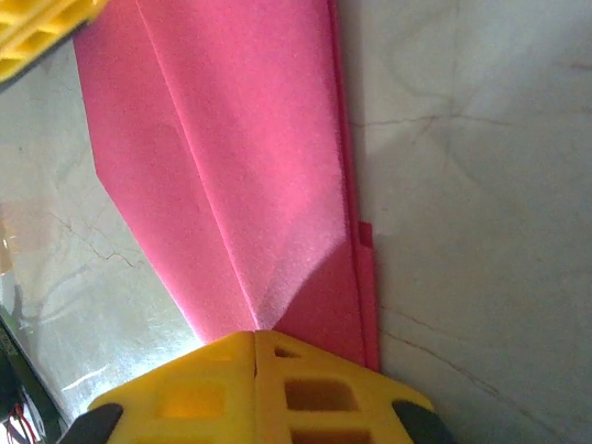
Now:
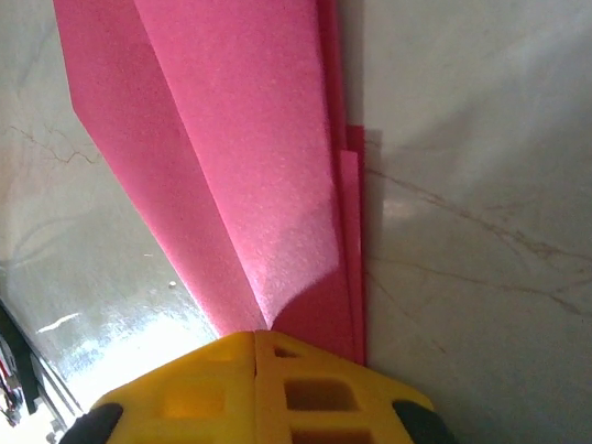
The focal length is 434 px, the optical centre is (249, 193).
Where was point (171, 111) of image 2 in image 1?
[217, 248]
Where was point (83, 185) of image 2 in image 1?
[122, 283]
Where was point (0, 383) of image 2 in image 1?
[26, 442]
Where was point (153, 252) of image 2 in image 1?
hidden
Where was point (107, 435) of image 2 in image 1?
on the gripper
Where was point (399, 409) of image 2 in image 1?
on the gripper
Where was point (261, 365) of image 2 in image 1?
on the gripper
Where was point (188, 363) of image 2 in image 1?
on the gripper
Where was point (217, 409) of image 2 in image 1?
on the gripper
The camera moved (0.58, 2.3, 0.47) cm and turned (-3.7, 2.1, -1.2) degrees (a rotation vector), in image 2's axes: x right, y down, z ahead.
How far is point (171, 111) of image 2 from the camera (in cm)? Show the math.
Match in image 1: (217, 248)
Lens distortion: small
With the camera's turn undone = (217, 248) rotated by (3.7, -2.1, 1.2) degrees = (200, 219)
Parallax in y = 219 - 111 = 108 px
Pixels from centre = 219 - 193 = 26 px
Depth = (focal length · move down - pixels from centre · move ahead) / parallax = (434 · 2.3 - 26 · 0.47) / 108 = (998.2 - 12.22) / 108 = 985.98 / 108 = 9.1 cm
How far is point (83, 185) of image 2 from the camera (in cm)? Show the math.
Match in image 1: (122, 283)
Lens distortion: small
With the camera's turn undone = (122, 283) rotated by (3.7, -2.1, 1.2) degrees = (104, 252)
Parallax in y = 252 - 185 = 67 px
Pixels from centre = 252 - 193 = 59 px
Depth = (focal length · move down - pixels from centre · move ahead) / parallax = (434 · 2.3 - 59 · 0.47) / 67 = (998.2 - 27.73) / 67 = 970.47 / 67 = 14.5 cm
